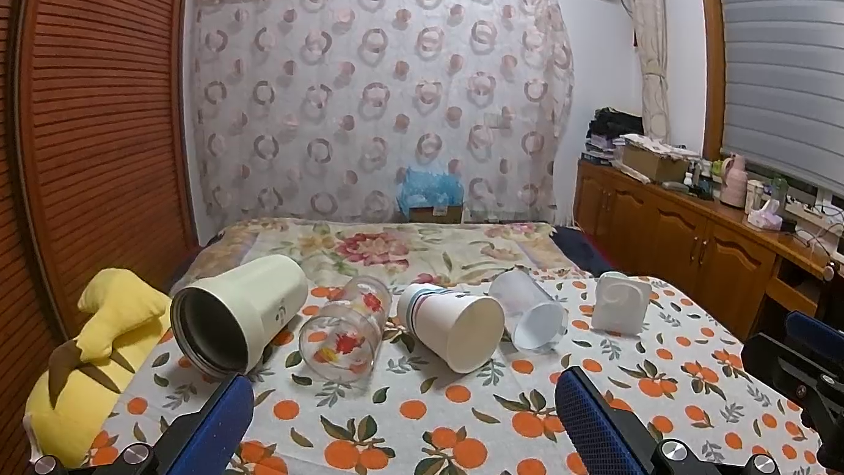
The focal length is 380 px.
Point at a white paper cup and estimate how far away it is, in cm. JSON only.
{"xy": [452, 326], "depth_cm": 29.4}
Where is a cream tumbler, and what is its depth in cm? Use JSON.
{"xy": [238, 314], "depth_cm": 27.1}
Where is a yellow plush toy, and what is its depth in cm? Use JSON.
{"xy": [95, 359], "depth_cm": 39.1}
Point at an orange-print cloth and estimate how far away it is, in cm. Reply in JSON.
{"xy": [381, 469], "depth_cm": 22.7}
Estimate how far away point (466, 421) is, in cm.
27.0
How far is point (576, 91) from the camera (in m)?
2.032
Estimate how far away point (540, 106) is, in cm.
203.0
